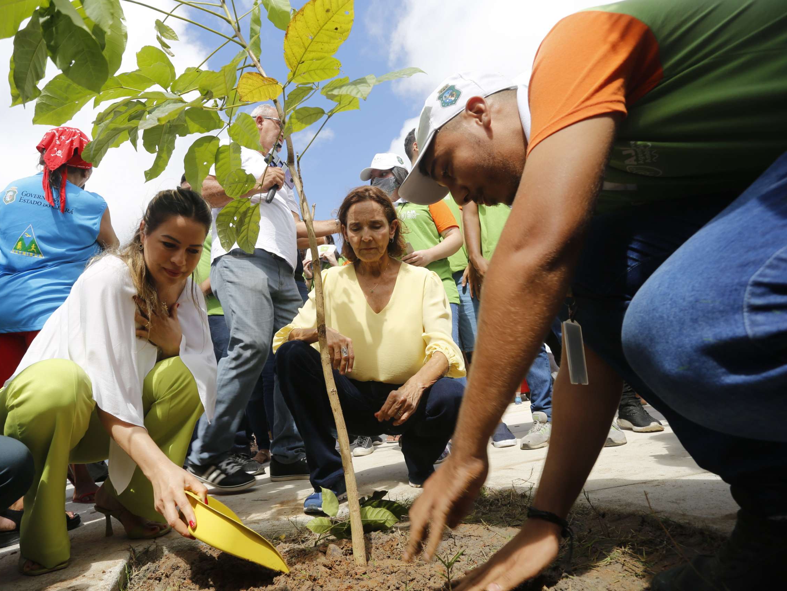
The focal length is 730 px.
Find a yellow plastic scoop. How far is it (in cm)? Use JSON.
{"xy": [232, 534], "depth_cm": 131.4}
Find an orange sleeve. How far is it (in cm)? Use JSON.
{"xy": [590, 71], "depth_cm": 105.6}
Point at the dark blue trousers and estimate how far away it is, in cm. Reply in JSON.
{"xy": [361, 415], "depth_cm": 214.6}
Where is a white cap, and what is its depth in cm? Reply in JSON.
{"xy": [442, 115], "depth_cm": 139.4}
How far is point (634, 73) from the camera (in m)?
1.083
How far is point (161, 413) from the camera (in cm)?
189.9
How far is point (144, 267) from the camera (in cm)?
194.1
